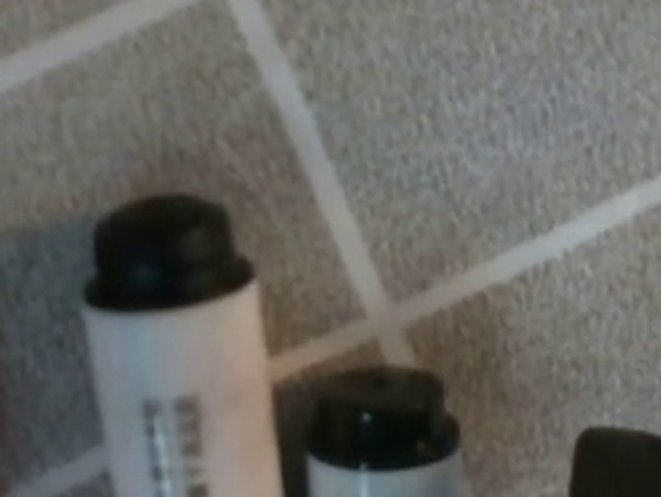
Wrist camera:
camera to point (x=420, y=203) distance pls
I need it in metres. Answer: 0.122 m
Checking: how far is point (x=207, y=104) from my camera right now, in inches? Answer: 4.6 in
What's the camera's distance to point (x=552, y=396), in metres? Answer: 0.130 m
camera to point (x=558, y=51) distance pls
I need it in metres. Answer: 0.122 m
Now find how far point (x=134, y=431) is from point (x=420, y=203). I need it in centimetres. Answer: 3.6 cm
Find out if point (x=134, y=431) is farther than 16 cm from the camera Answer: nope
